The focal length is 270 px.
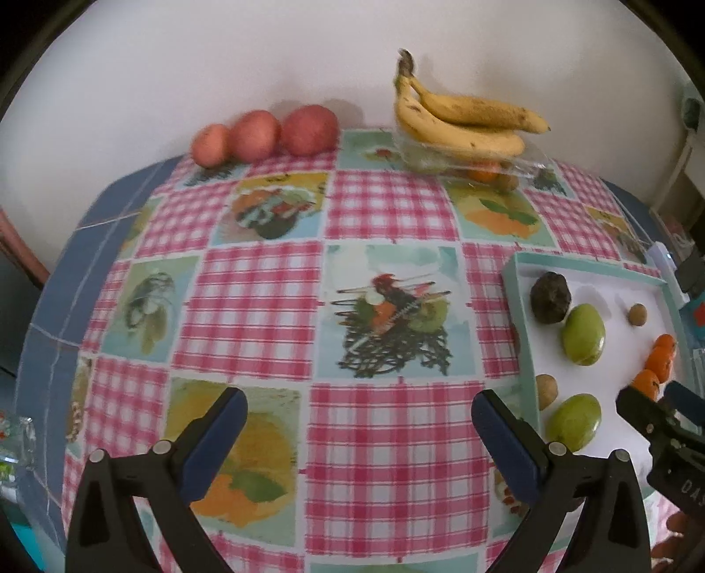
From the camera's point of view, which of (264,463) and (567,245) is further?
(567,245)

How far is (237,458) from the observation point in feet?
0.503

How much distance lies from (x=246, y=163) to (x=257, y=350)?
0.282m

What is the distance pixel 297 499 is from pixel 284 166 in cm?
35.7

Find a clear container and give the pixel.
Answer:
(467, 165)

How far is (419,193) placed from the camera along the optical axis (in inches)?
10.43

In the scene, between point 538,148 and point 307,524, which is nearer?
point 307,524

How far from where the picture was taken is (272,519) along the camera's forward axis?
0.436ft

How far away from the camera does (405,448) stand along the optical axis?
6.18 inches

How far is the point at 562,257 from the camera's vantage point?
7.38 inches

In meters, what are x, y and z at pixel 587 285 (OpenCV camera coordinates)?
(0.239, -0.026, 0.205)

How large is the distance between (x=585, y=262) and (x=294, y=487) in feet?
1.009

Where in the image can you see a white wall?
(220,66)

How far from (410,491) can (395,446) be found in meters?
0.033

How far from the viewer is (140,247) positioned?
252 mm

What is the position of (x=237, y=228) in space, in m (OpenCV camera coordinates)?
(-0.122, -0.084, 0.249)

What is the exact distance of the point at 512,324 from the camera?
194mm

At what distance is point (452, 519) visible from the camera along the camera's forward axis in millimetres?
130

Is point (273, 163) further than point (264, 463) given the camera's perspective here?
Yes
